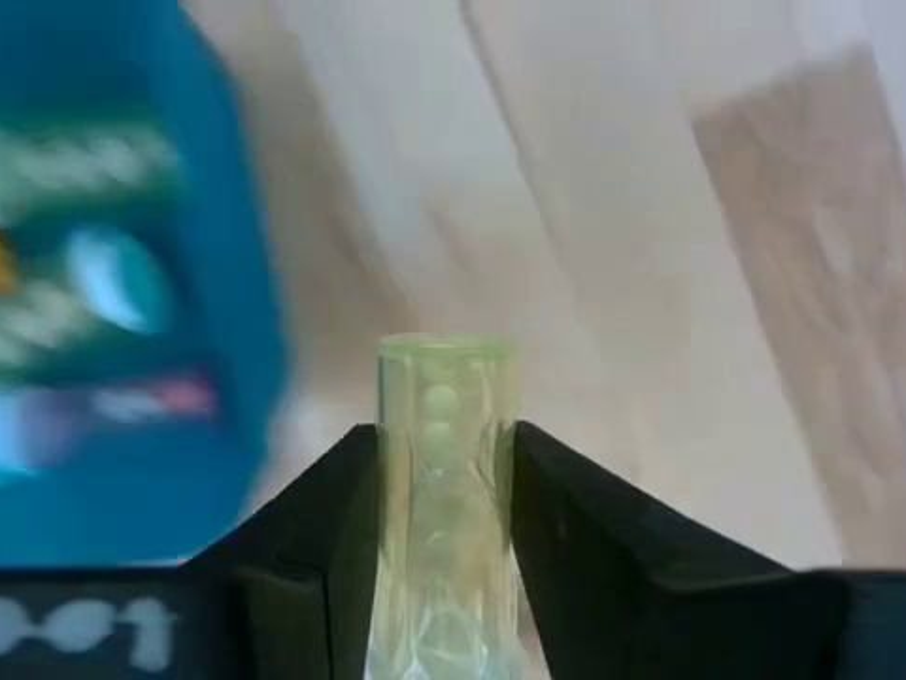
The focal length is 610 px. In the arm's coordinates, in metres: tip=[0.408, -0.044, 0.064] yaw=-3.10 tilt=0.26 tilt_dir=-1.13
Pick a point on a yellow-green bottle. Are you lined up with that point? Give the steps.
Yellow-green bottle: pixel (446, 493)
Going straight down, the gripper lands at: (450, 452)
Offset right in the image ≈ -0.001 m
Offset up in the image ≈ -0.005 m
Image right, in the arm's axes = (cos(yaw), sin(yaw)) = (cos(-3.10), sin(-3.10)) = (-0.999, -0.042)
Image up, in the arm's axes = (-sin(yaw), cos(yaw)) = (0.042, -0.999)
Move = offset right × image right + offset up × image up = -0.001 × (-0.999, -0.042) + (-0.005) × (0.042, -0.999) = (0.001, 0.005) m
Goal = tip + move = (0.408, -0.044) + (0.001, 0.005) = (0.409, -0.039) m
Distance to move = √(0.001² + 0.005²) = 0.005 m
Lined up (within 0.02 m)? 0.005 < 0.02, so yes
